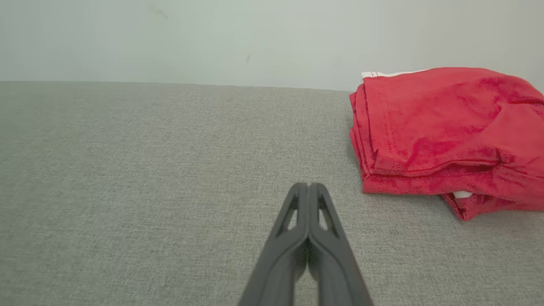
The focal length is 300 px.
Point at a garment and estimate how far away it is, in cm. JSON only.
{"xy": [457, 137], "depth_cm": 21.6}
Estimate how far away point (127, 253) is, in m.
0.18
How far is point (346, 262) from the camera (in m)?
0.07
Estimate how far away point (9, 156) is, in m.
0.26
